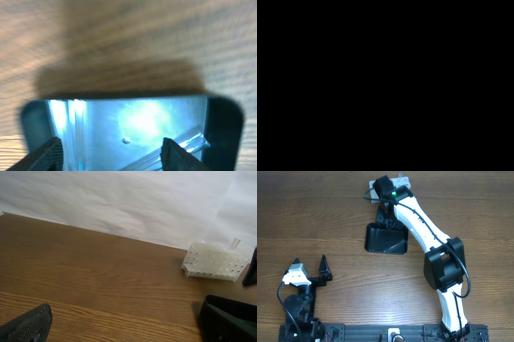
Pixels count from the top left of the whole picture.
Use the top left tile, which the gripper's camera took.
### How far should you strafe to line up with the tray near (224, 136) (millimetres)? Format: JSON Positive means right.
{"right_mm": 96}

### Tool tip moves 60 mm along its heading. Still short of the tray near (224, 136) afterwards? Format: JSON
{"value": false}

